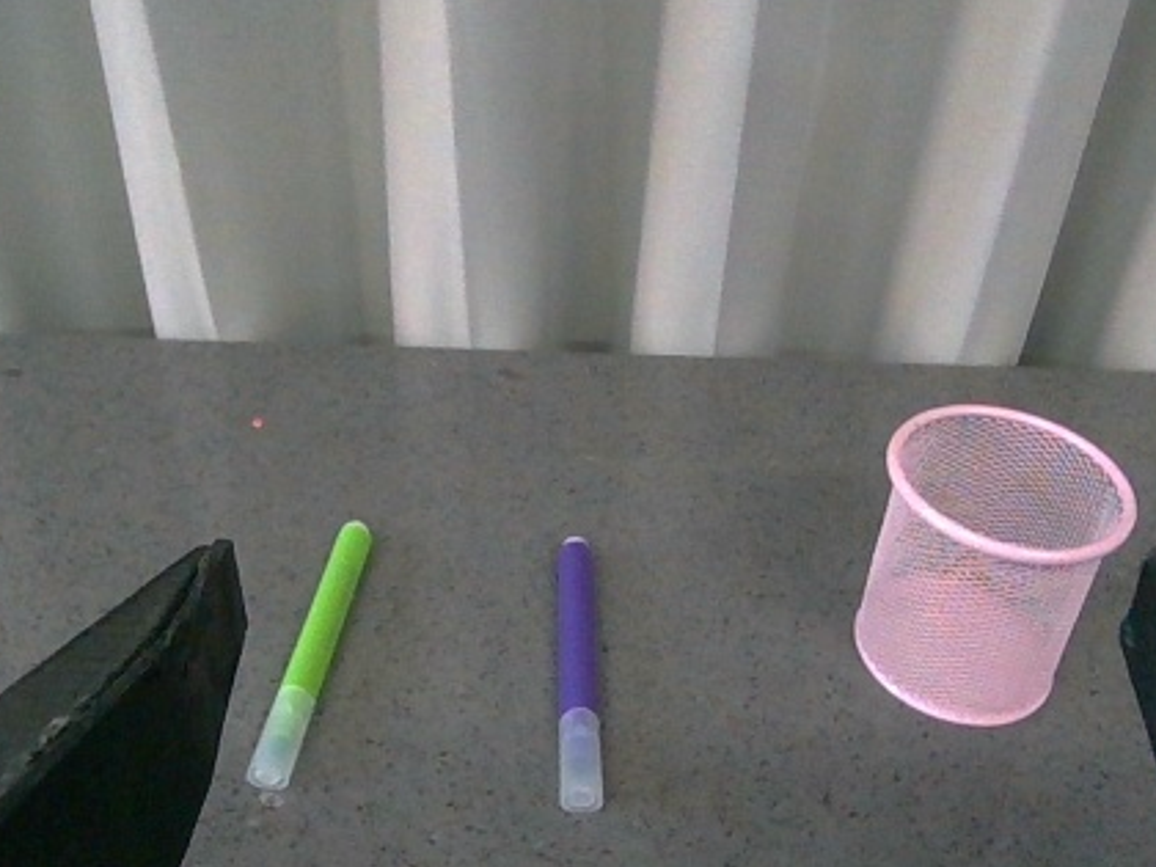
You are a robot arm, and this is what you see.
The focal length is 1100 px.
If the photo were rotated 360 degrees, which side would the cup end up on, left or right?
right
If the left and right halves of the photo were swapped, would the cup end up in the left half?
yes
